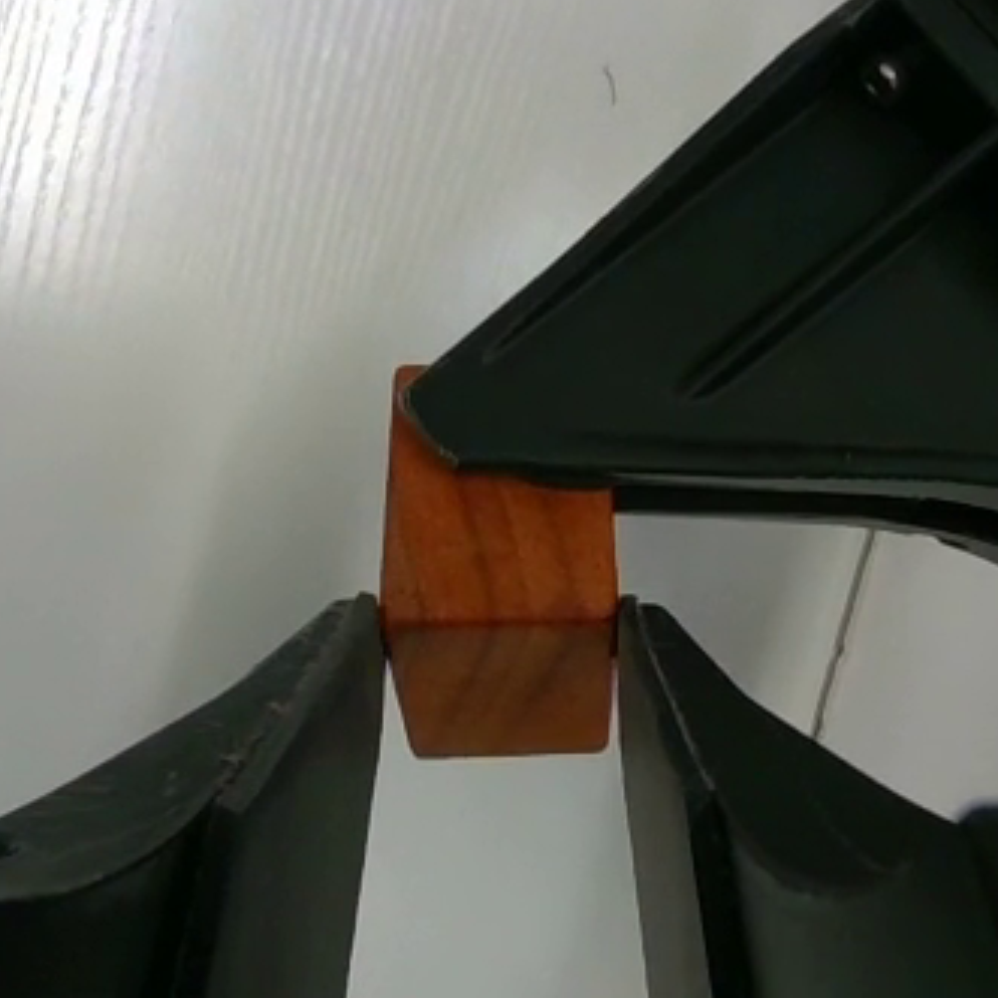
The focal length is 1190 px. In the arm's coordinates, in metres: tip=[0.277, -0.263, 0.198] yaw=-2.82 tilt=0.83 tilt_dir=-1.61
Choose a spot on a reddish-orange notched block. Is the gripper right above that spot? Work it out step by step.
Reddish-orange notched block: pixel (499, 571)
Going straight down, the gripper lands at: (494, 631)
Offset right in the image ~ 0.000 m
Offset up in the image ~ 0.007 m
Image right, in the arm's axes = (cos(yaw), sin(yaw)) = (cos(-2.82), sin(-2.82)) = (-0.949, -0.316)
Image up, in the arm's axes = (-sin(yaw), cos(yaw)) = (0.316, -0.949)
Move = offset right * image right + offset up * image up = 0.000 * (-0.949, -0.316) + 0.007 * (0.316, -0.949) = (0.002, -0.007) m
New position = tip + move = (0.277, -0.263) + (0.002, -0.007) = (0.279, -0.270) m
Distance to move = sqrt(0.002**2 + (-0.007)**2) = 0.007 m
Lined up (within 0.02 m)? 0.007 < 0.02, so yes
